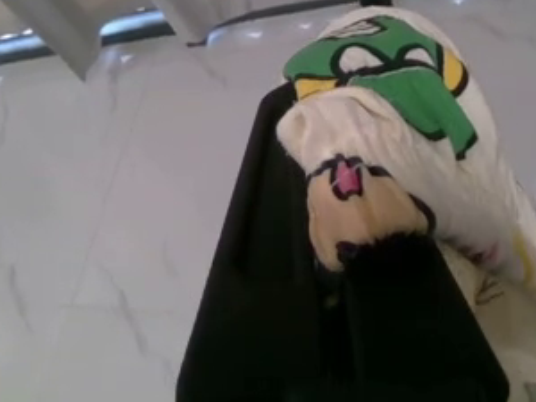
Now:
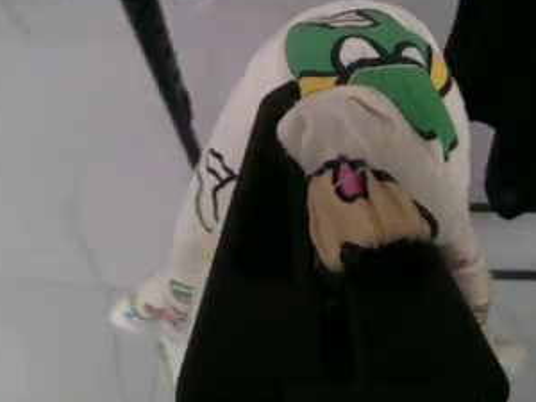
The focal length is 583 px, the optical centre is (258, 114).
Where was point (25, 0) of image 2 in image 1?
[216, 54]
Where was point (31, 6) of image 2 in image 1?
[221, 59]
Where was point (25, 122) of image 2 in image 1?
[231, 163]
